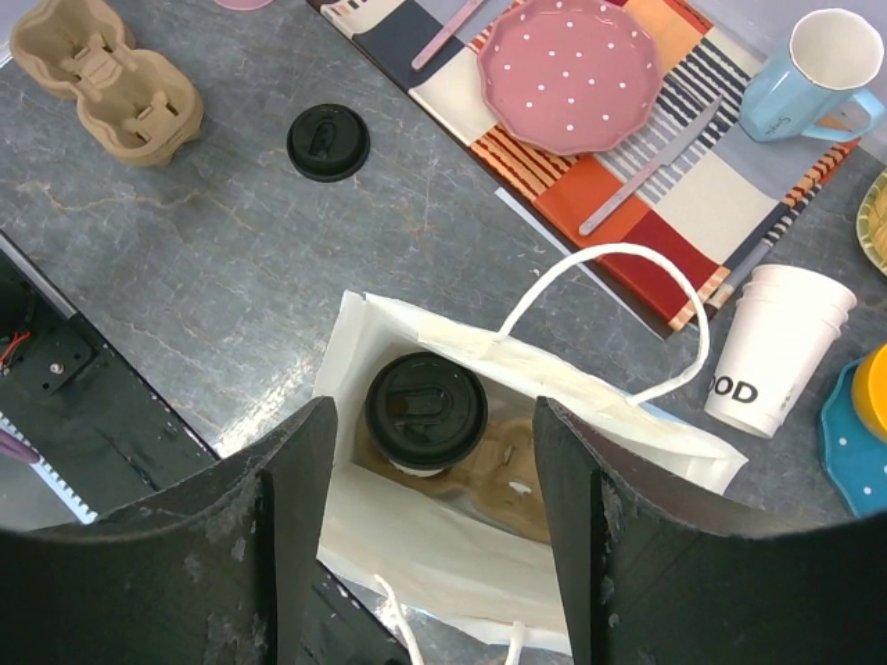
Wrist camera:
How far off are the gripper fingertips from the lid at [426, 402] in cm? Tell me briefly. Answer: Approximately 24.3 centimetres.
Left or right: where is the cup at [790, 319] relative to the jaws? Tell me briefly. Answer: right
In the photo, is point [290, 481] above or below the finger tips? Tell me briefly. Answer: Point [290, 481] appears below the finger tips in the photo.
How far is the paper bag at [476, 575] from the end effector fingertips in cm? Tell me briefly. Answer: My estimate: 23.9 centimetres.
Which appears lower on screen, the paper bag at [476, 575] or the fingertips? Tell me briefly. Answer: In the 2D image, the paper bag at [476, 575] appears lower than the fingertips.
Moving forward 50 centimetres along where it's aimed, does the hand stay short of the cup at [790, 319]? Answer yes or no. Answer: No.
